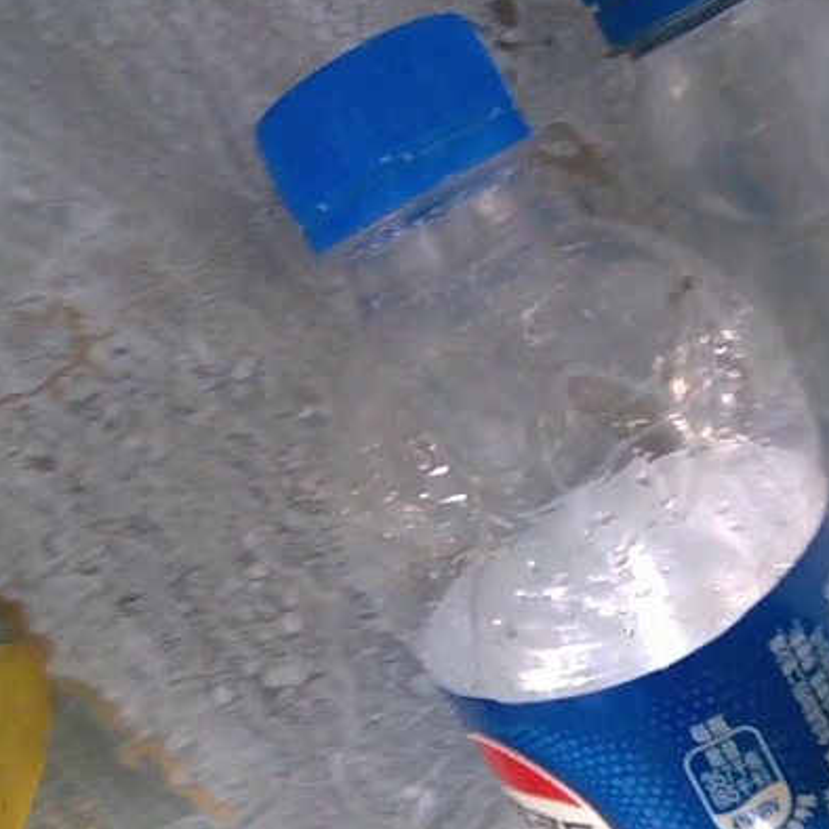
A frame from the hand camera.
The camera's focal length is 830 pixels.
- If the blue-capped bottle near [585, 508] should be pushed away from the blue cap near [413, 108], do the fingers go on its left or right side in the camera image?
Options: left | right
- left
- For a person facing the camera, which one is on their left, the blue-capped bottle near [585, 508] or the blue cap near [413, 108]?
Options: the blue cap | the blue-capped bottle
- the blue-capped bottle
